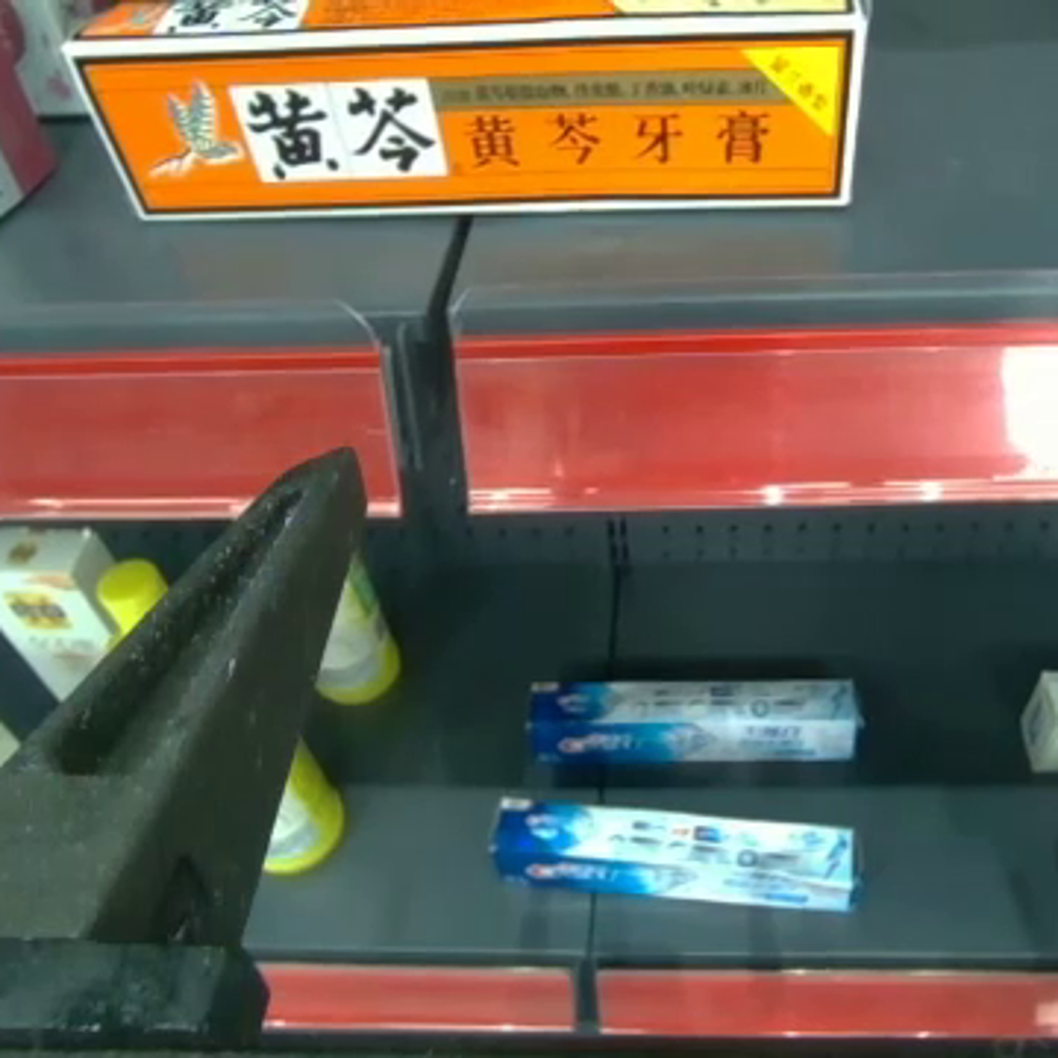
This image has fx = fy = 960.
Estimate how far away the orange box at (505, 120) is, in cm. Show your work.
True span: about 18.8 cm
Edges: (104, 138), (856, 106)
Apparent span = sqrt((856 - 104)^2 + (138 - 106)^2) = 753 px
Distance from the camera = focal length * true span / apparent span = 960 * 18.8 / 753 = 24.0 cm
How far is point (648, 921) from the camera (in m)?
0.537
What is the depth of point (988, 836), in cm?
56.4
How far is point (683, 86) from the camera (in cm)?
22.5
